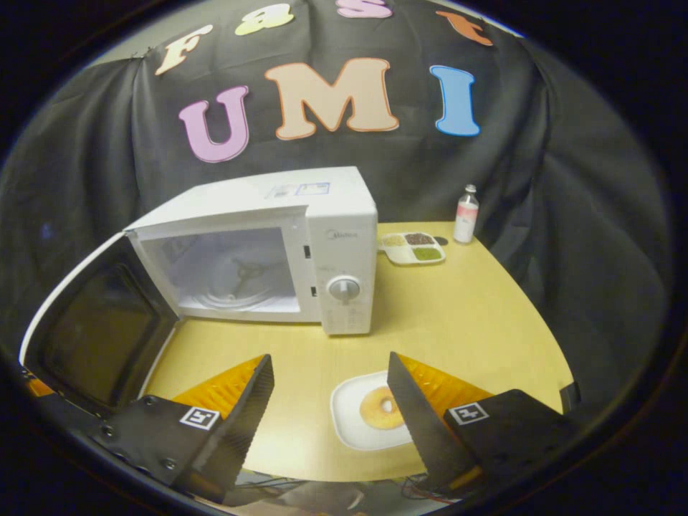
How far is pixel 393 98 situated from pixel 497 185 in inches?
19.62

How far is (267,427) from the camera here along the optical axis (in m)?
0.229

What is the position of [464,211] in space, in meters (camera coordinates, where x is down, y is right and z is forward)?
(-0.151, 0.341, 0.575)

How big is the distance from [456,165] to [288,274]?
0.654 metres

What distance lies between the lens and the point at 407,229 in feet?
2.395

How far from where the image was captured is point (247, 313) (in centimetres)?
39.2

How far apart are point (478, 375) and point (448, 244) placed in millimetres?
448

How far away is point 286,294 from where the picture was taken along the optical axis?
16.65 inches

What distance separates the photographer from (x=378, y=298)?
467mm

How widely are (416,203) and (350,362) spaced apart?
61.0 centimetres

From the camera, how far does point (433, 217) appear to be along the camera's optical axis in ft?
2.497

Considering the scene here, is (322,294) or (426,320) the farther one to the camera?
(426,320)

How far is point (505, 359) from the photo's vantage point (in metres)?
0.288

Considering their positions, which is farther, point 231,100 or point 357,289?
point 231,100

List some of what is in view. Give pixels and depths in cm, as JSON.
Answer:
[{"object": "table", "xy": [464, 322], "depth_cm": 37.9}, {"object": "small bottle", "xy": [465, 206], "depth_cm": 56.8}, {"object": "white plate", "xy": [352, 419], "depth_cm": 24.1}, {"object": "compartment dish", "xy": [411, 249], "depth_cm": 60.8}, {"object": "microwave oven", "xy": [299, 236], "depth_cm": 30.1}, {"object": "doughnut", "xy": [379, 407], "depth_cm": 24.8}]

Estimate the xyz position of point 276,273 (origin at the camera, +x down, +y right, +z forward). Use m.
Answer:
(0.038, -0.147, 0.481)

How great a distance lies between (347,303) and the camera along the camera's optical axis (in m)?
0.330

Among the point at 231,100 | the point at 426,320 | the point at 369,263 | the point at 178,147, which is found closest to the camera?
the point at 369,263
